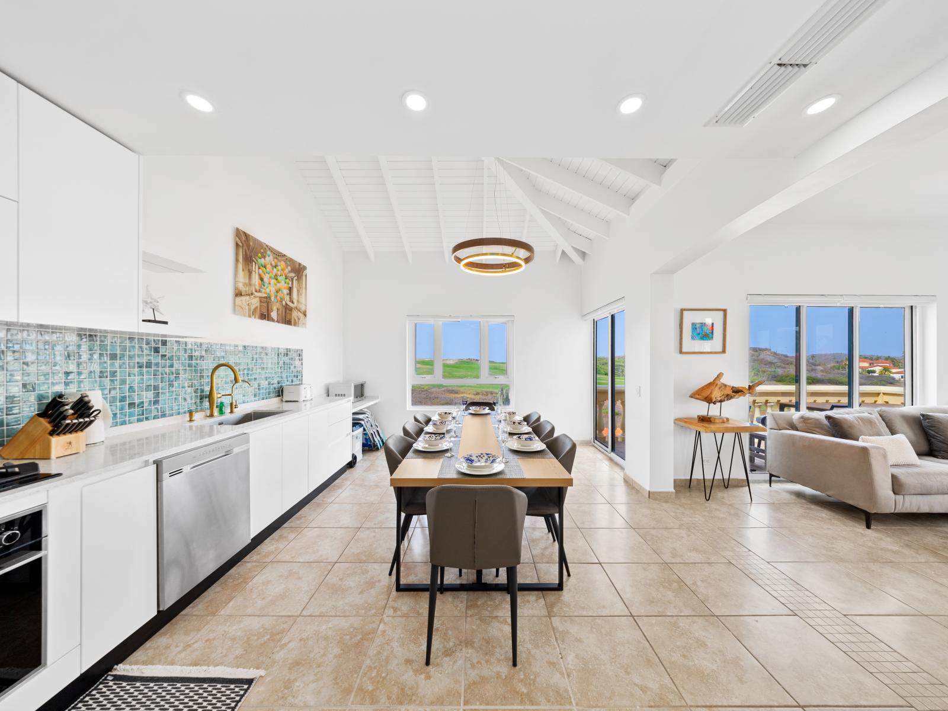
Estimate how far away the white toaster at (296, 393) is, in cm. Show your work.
Edges: (282, 392), (311, 392)
True size ≈ 31.7 cm
Apparent size = 311 - 282 = 29 px
Focal length ≈ 390 px
Distance from the camera = focal length · true size / apparent size = 390 · 31.7 / 29 = 426.3 cm
